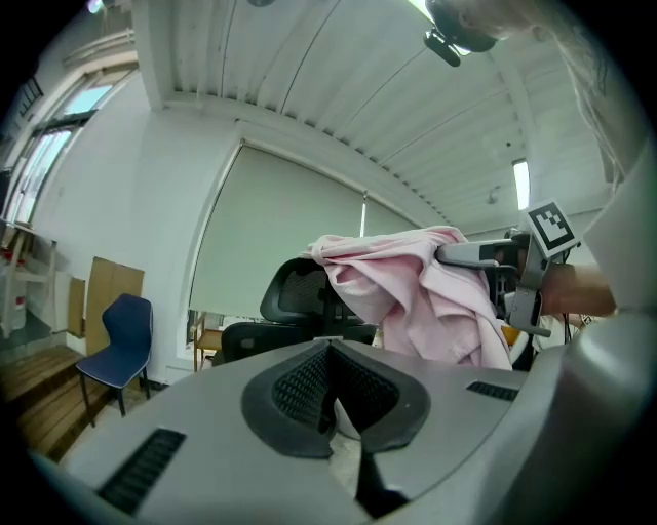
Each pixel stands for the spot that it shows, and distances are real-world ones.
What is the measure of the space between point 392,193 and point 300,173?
1438mm

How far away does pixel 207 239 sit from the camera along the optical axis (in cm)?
121.3

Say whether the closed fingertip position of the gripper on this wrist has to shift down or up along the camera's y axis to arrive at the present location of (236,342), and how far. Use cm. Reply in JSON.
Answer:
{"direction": "down", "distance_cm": 13.9}

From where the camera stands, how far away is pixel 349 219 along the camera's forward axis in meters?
2.032

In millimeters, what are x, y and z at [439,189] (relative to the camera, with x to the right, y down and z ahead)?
(1914, -1291, 2191)

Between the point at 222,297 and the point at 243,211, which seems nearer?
the point at 222,297

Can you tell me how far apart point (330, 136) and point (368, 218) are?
1.236 metres

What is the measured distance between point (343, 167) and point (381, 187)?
678 mm

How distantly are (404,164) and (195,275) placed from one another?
2868 millimetres

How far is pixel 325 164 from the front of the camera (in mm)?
1787

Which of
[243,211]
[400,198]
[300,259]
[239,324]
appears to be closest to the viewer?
[239,324]

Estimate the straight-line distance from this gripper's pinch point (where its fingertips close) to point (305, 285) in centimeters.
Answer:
32.7

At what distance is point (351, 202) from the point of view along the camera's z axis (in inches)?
81.92

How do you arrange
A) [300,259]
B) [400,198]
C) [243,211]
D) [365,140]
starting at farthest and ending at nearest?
1. [400,198]
2. [365,140]
3. [243,211]
4. [300,259]

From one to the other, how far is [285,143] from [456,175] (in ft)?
8.143

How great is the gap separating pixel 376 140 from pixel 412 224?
5.722 feet

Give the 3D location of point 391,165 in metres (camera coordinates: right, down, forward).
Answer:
(0.925, -1.454, 1.976)

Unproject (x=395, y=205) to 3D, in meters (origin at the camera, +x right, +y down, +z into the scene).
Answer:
(1.126, -0.984, 2.408)

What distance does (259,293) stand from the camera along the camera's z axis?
141.0cm

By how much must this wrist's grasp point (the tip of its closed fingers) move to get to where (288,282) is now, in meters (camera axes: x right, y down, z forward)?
(-0.121, 0.000, 0.317)

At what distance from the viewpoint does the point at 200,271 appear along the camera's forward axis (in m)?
1.159

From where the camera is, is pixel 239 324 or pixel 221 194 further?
pixel 221 194

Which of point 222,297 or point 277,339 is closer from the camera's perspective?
point 277,339

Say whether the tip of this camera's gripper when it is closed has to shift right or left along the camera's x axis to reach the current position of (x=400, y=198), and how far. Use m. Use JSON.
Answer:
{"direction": "right", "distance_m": 1.169}

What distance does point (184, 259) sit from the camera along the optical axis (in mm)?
950

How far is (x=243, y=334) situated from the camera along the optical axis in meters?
0.326

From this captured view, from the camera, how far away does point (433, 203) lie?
260.9 cm
